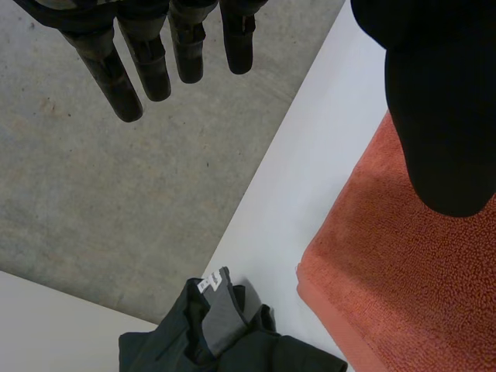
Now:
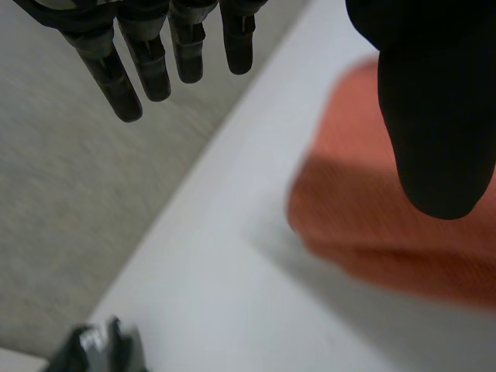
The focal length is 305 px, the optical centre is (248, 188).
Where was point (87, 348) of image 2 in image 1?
[202, 289]
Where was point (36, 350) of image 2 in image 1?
[155, 318]
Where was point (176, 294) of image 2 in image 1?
[282, 238]
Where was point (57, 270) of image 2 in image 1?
[163, 243]
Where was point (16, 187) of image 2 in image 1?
[122, 167]
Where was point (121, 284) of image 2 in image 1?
[221, 252]
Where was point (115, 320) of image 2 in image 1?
[225, 267]
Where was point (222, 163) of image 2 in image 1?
[308, 114]
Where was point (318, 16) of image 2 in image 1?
out of view
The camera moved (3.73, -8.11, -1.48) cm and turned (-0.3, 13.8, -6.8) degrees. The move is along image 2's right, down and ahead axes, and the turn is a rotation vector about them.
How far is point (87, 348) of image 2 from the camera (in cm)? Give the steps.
Match in image 1: (202, 289)
Lens distortion: small
Corrected for the turn = (202, 289) rotated by (0.3, -13.8, 6.8) degrees = (110, 283)
Disparity in y = 283 - 348 = -65 px
Pixels from centre = 283 - 188 = 95 px
Depth = (focal length × move down - pixels from centre × move ahead) / disparity = (305 × (-8.11) - 95 × (-1.48)) / (-65) = (-2473.55 - (-140.6)) / (-65) = -2332.95 / (-65) = 35.9 cm
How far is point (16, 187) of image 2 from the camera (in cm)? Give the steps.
Match in image 1: (122, 167)
Lens distortion: small
Corrected for the turn = (122, 167) rotated by (0.3, -13.8, 6.8) degrees = (29, 141)
Disparity in y = 141 - 187 = -46 px
Pixels from centre = 141 - 188 = -47 px
Depth = (focal length × move down - pixels from centre × move ahead) / disparity = (305 × (-8.11) - (-47) × (-1.48)) / (-46) = (-2473.55 - 69.56) / (-46) = -2543.11 / (-46) = 55.3 cm
